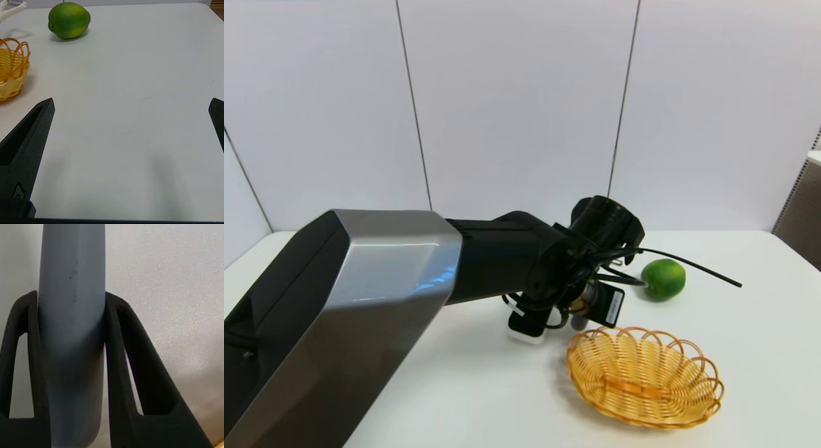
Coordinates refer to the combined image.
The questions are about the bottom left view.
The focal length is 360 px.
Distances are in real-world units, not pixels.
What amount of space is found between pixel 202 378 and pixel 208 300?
0.116 feet

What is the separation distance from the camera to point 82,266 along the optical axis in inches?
4.10

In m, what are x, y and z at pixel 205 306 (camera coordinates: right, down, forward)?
(0.041, -0.013, 0.172)

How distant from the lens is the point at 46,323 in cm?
10.9

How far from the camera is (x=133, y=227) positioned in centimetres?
16.3

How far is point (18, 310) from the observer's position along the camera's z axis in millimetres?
107

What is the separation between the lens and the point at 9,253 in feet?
0.501

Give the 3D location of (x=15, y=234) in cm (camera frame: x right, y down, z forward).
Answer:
(-4.3, -4.5, 15.3)

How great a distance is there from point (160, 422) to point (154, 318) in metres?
0.093

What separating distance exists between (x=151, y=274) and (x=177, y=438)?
103mm

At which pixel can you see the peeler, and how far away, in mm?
[72, 282], 104 mm

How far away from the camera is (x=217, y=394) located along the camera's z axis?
175mm

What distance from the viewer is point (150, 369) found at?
96mm

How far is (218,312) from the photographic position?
0.173 m

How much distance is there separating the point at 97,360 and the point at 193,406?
7.6cm
